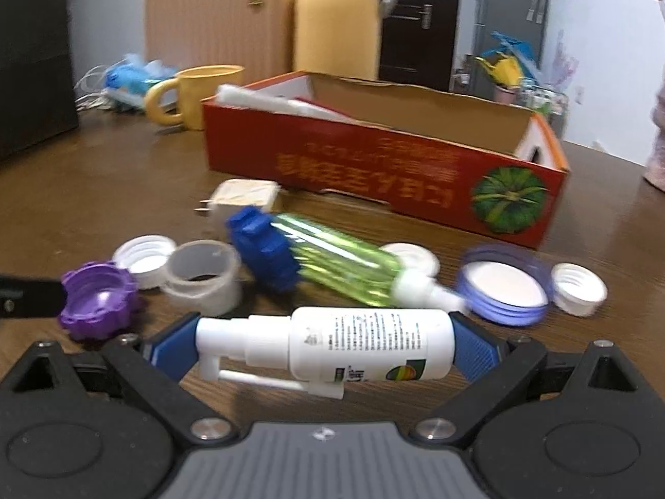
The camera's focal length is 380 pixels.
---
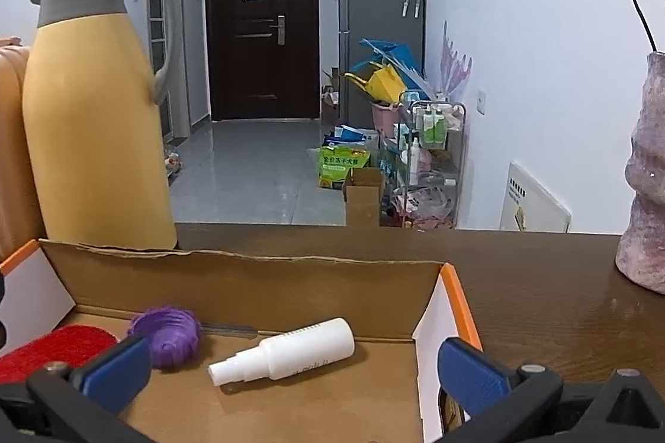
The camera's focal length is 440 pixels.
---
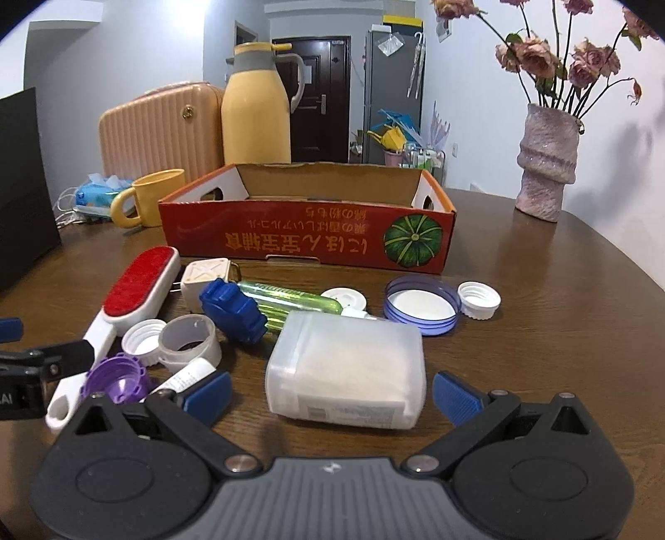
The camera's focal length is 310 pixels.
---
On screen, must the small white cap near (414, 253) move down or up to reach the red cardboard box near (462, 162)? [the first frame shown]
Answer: Up.
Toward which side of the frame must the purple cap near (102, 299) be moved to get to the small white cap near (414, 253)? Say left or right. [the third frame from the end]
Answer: Right.
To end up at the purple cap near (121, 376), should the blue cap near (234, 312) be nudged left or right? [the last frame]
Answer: Left.
